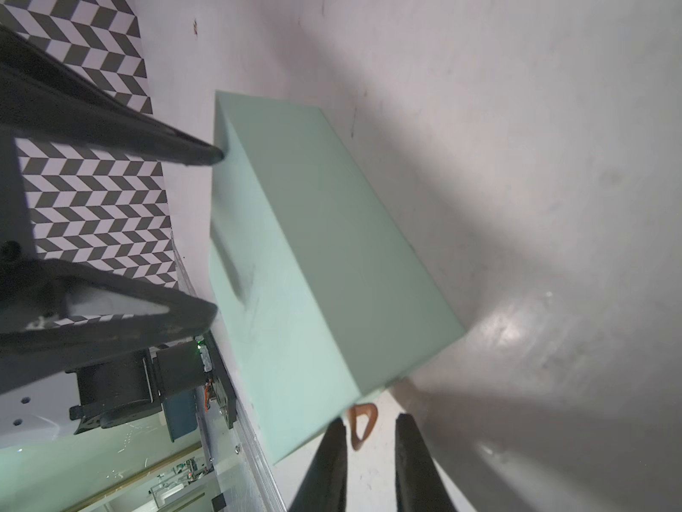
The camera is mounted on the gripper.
Using depth, how far is the spot at (475, 336) from the spot at (402, 164)? (in centimetres) Use a full sentence.
distance from the spot at (475, 336) to the spot at (402, 164) is roughly 4.3 cm

What's the distance to the spot at (160, 292) from the camera position? (in centimetres) Use a full sentence.
The camera is separated from the spot at (160, 292) by 11.0 cm.

Tell me the distance from the camera to the spot at (475, 336). (in centimetres) Use a full sentence.
The depth of the spot at (475, 336) is 6.9 cm.

Range to the spot at (314, 233)? (in centimetres) Use a full sentence.
Along the camera's viewing axis, the spot at (314, 233) is 7.2 cm out.

Is the spot at (399, 420) out past 20 cm from the camera?
No

